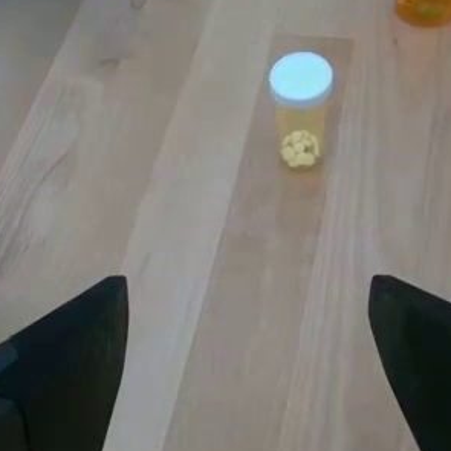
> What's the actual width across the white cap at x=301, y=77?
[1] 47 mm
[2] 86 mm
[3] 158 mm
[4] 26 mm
4
